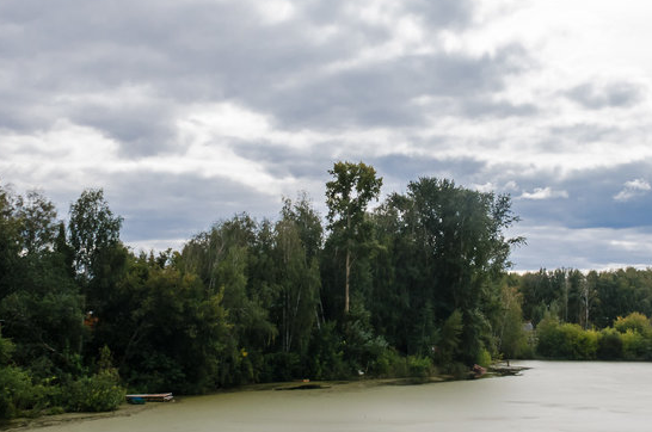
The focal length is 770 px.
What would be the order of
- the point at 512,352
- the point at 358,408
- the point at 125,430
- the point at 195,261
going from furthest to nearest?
the point at 512,352 > the point at 195,261 > the point at 358,408 > the point at 125,430

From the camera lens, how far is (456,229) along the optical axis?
51071 mm

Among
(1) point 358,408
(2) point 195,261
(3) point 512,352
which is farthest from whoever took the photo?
(3) point 512,352

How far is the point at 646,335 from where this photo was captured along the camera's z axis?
238 ft

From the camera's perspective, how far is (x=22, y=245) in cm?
3385

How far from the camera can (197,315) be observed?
34.5m

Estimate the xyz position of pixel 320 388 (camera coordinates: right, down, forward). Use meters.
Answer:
(-0.16, 8.47, 38.89)

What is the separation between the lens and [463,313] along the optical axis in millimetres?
50517

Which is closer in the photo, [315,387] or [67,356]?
[67,356]

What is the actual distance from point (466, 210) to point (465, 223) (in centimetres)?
100

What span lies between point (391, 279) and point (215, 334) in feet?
53.3

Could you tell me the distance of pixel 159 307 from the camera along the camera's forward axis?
114 feet

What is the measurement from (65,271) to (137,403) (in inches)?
274

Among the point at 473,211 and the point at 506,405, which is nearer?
the point at 506,405

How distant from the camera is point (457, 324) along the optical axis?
162 feet

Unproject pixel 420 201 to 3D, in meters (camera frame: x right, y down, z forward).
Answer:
(6.51, -1.02, 52.05)

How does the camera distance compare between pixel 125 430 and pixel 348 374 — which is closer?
pixel 125 430

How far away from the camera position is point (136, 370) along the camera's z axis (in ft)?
114

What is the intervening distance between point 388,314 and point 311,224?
816cm

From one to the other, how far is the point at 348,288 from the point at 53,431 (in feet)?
79.3

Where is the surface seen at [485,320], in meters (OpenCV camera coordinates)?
(10.66, 6.92, 51.18)

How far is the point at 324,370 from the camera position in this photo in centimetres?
4267

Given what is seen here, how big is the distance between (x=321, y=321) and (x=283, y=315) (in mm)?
3970
